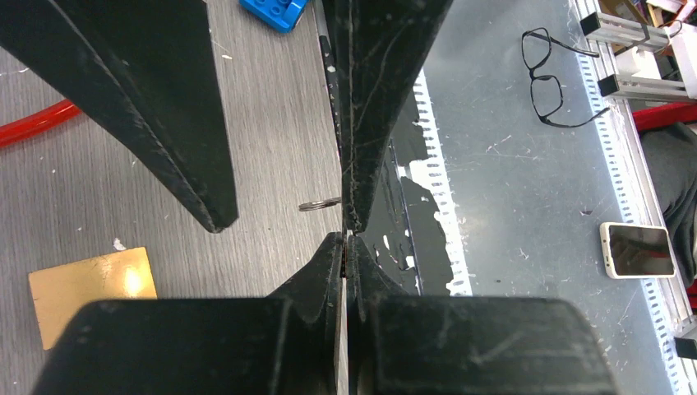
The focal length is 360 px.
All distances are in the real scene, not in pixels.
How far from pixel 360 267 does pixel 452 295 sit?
0.306 metres

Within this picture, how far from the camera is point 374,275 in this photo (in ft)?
0.323

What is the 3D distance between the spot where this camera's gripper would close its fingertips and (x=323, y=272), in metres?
0.049

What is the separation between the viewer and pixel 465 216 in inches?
15.99

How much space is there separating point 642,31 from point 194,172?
87.3 cm

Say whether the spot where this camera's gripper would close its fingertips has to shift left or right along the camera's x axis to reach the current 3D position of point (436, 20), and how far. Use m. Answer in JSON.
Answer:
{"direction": "right", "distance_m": 0.016}

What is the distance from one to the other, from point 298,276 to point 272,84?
28.0cm

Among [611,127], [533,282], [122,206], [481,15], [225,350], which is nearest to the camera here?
[225,350]

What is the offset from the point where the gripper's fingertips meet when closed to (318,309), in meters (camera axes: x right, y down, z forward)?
(-0.003, 0.004, -0.076)

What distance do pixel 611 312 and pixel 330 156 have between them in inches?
17.69

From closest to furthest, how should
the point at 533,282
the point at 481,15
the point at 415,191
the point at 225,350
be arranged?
the point at 225,350 → the point at 415,191 → the point at 533,282 → the point at 481,15

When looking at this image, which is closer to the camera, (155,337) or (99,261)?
(155,337)

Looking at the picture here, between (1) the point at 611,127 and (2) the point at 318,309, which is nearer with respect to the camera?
(2) the point at 318,309

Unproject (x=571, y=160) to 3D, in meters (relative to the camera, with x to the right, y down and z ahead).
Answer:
(0.327, -0.055, 0.517)

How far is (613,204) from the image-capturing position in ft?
1.775

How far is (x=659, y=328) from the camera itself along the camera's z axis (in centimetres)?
52.7

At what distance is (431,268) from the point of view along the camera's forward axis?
0.370 m

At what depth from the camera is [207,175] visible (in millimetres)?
90

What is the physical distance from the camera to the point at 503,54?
498mm

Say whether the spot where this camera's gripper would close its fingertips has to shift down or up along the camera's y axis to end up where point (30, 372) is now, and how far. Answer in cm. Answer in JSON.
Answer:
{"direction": "down", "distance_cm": 9.2}

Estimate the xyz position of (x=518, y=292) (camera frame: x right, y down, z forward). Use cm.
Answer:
(20.0, 11.1, 41.6)

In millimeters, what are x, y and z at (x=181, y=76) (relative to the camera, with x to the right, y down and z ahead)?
(-37, -27, 78)

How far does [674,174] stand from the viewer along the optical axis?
26.90 inches

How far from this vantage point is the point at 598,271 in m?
0.491

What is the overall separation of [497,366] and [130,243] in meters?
0.290

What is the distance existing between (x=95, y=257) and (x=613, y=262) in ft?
1.972

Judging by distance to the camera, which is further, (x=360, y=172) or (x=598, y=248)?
(x=598, y=248)
